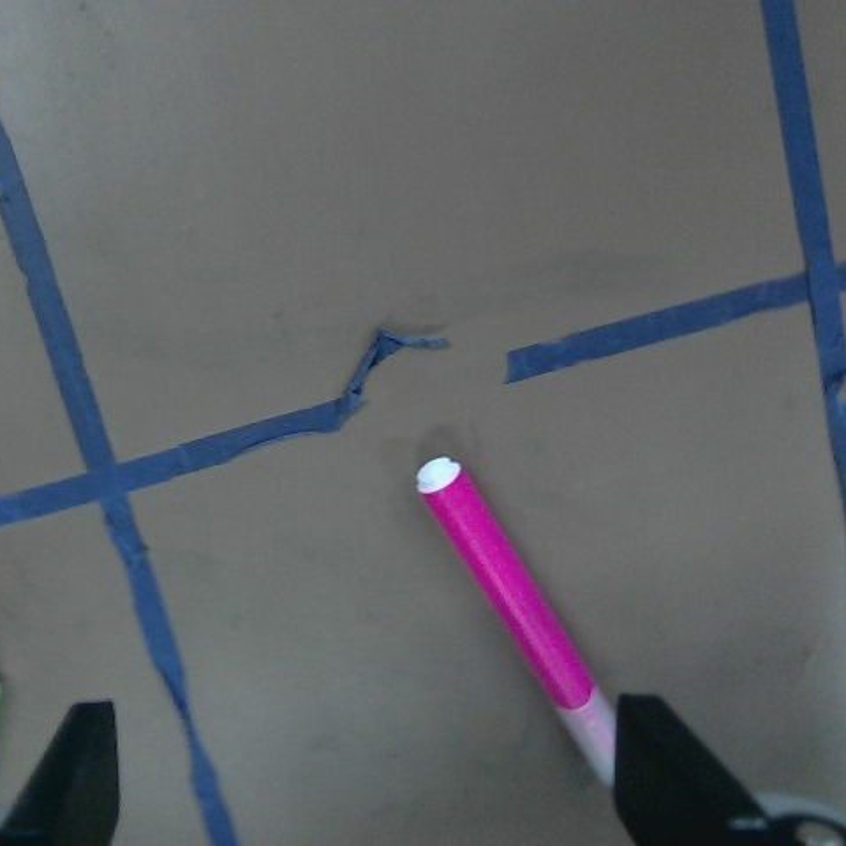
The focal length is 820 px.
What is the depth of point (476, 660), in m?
0.28
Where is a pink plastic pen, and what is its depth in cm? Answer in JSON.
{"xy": [452, 497], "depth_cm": 26.0}
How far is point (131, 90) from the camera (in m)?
0.24
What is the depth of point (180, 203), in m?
0.25
